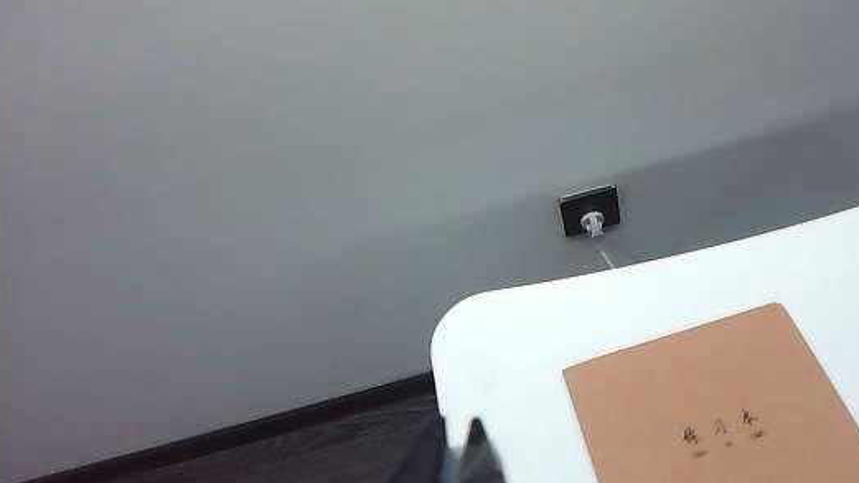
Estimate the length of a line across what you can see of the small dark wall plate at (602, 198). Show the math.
Real size: about 8.6 cm
Edge pixels: (561, 217), (617, 205)
Apparent size = sqrt((617 - 561)^2 + (217 - 205)^2) = 57 px
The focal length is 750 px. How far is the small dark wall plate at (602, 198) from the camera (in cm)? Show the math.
Distance from the camera = focal length * real size / apparent size = 750 * 8.6 / 57 = 113.2 cm
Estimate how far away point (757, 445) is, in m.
0.52
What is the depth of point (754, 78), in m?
1.01
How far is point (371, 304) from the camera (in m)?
1.16
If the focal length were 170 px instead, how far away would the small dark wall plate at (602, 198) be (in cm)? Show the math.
Distance from the camera = focal length * real size / apparent size = 170 * 8.6 / 57 = 25.6 cm
